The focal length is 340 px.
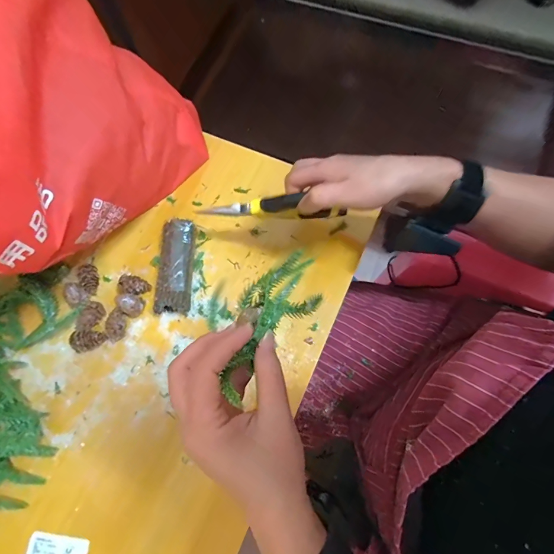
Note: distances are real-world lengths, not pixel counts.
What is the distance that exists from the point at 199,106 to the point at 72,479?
68.3 centimetres

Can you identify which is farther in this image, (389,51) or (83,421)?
(389,51)

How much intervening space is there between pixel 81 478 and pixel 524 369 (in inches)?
15.95

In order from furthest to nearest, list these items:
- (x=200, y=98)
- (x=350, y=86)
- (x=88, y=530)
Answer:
(x=200, y=98) → (x=350, y=86) → (x=88, y=530)

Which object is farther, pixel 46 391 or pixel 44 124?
pixel 46 391

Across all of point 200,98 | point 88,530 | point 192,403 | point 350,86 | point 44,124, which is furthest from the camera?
point 200,98

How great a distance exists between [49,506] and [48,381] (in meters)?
0.12

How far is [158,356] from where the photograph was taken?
37.8 cm

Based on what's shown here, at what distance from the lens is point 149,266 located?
1.357ft

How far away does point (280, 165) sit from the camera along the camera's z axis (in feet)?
1.48

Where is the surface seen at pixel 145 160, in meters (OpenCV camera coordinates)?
(-0.145, -0.128, 0.375)

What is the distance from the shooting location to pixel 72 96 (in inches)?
12.37

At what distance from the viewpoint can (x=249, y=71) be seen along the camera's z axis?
2.040 ft

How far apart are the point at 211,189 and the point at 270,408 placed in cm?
31.7

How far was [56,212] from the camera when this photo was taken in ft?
0.99

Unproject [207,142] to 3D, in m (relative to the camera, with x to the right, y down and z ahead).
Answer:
(-0.094, -0.181, 0.462)

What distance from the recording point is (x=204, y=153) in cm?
45.1

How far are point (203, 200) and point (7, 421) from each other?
1.028 ft

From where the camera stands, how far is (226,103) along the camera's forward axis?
2.303 ft

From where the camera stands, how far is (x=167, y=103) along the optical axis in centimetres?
40.3

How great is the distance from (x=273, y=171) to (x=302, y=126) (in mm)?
302

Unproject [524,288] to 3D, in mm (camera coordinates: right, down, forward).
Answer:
(283, 13, 390)

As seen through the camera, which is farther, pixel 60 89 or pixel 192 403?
pixel 60 89
